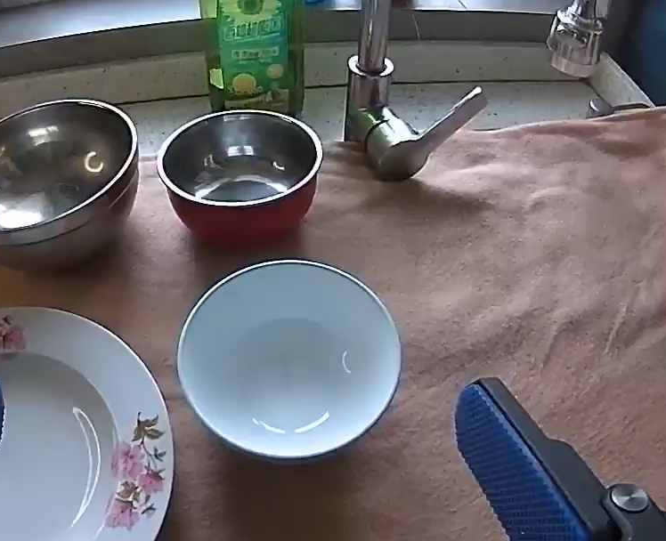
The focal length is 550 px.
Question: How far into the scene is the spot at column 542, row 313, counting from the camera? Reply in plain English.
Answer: Along the camera's viewing axis, the spot at column 542, row 313 is 0.358 m out.

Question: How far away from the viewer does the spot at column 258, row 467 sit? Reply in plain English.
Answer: The camera is separated from the spot at column 258, row 467 by 0.284 m.

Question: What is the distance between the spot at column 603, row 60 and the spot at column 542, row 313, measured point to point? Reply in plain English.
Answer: From the spot at column 603, row 60 to the spot at column 542, row 313 it is 0.411 m.

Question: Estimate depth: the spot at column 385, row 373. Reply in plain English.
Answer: The image puts the spot at column 385, row 373 at a depth of 0.271 m.

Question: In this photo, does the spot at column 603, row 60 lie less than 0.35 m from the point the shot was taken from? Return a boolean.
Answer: false

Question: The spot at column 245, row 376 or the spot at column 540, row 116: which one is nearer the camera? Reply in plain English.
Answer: In this photo, of the spot at column 245, row 376 and the spot at column 540, row 116, the one closer to the camera is the spot at column 245, row 376.

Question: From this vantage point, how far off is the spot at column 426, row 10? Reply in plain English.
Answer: Measured from the camera, the spot at column 426, row 10 is 0.540 m away.

